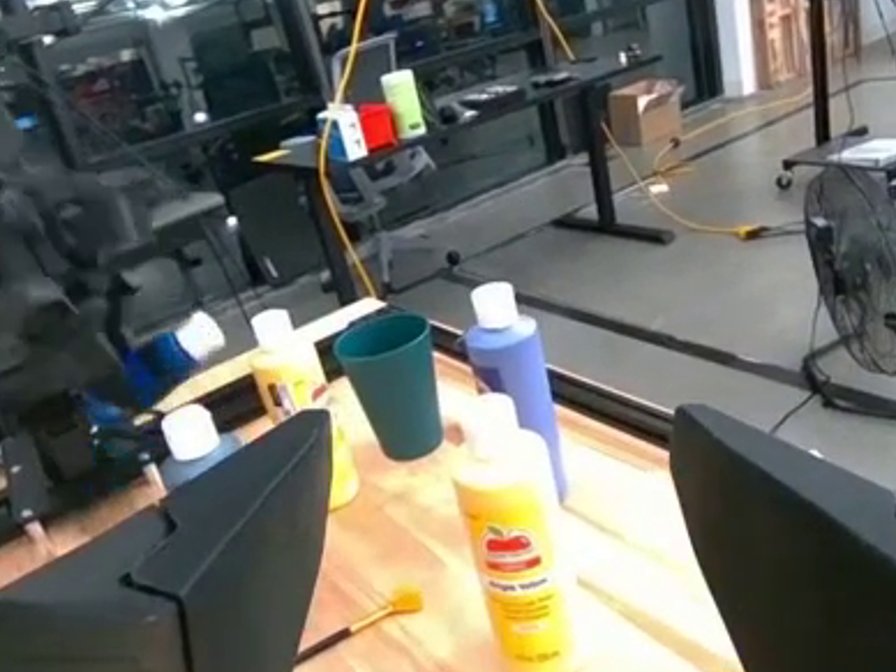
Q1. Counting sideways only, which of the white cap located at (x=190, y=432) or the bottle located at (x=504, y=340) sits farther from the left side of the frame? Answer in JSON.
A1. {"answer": "the bottle"}

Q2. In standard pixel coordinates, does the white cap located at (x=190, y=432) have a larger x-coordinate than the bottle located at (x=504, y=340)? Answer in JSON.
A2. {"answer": "no"}

